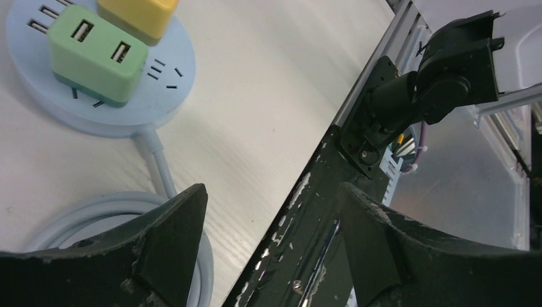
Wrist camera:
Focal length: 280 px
point x=72, y=108 depth beyond point x=361, y=211 - 53 millimeters
point x=16, y=242 depth beyond point x=383, y=254 - 70 millimeters
point x=468, y=170 depth beyond the socket at x=56, y=98 - 363 millimeters
point x=496, y=78 depth beyond point x=35, y=244 - 91 millimeters
